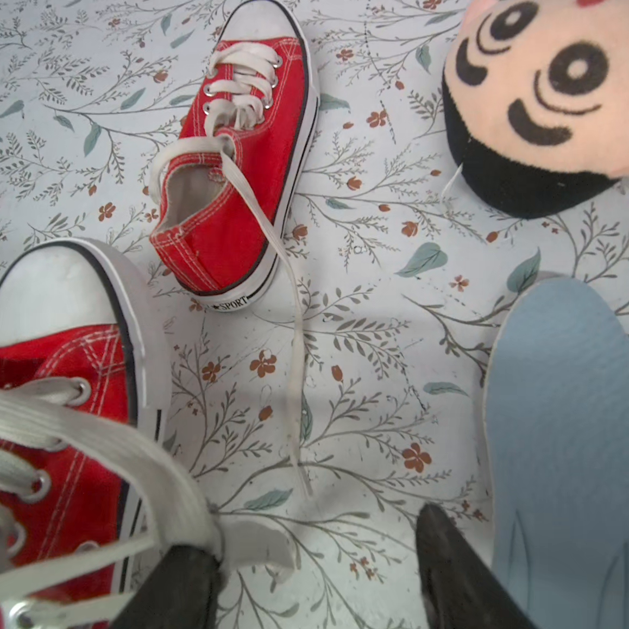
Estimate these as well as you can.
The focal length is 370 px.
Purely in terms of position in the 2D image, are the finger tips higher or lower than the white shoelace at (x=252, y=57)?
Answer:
lower
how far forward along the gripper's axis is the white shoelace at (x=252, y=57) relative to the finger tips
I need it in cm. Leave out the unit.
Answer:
25.6
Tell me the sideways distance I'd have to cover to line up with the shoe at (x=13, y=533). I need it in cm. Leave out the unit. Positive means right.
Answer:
-10.8
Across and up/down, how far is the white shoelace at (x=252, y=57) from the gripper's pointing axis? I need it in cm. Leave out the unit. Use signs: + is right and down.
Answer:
(-5.4, -12.8)
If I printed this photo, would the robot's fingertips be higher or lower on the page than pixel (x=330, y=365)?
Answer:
lower
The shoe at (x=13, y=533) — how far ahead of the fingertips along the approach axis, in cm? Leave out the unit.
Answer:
1.8
